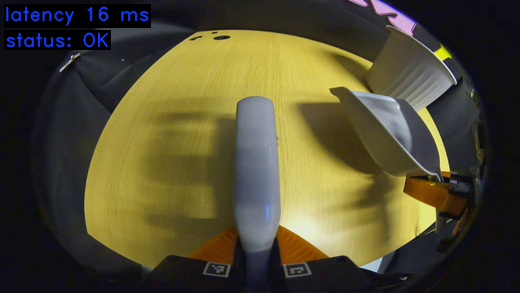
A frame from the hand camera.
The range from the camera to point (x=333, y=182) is 17.0 cm.
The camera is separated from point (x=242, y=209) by 9.4 cm.
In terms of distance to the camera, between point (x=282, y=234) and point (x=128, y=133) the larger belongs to point (x=128, y=133).
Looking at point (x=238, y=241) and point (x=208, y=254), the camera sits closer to point (x=208, y=254).
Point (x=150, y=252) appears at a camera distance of 10.5 cm.
